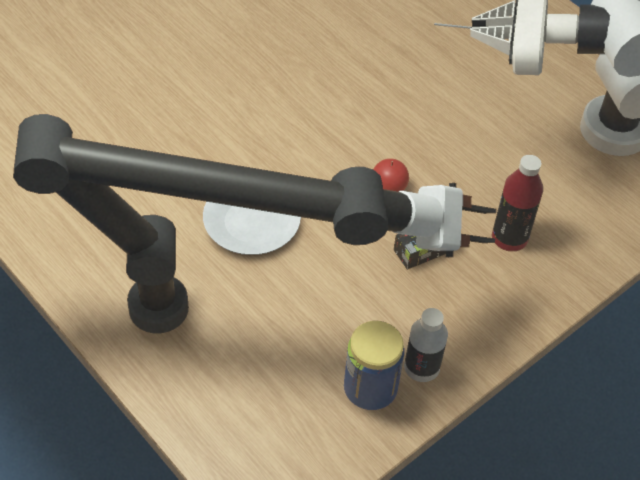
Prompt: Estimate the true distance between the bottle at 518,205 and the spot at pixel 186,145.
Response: About 0.56 meters.

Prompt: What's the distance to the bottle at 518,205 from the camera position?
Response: About 1.70 meters.

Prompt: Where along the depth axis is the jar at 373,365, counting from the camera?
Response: About 1.51 meters.

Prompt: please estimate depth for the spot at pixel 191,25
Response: About 2.07 meters.

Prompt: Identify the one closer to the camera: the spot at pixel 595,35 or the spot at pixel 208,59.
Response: The spot at pixel 595,35.

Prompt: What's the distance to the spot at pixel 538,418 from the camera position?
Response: About 2.41 meters.

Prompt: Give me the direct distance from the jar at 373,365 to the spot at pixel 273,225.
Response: About 0.37 meters.

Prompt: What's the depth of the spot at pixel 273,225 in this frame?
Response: About 1.79 meters.

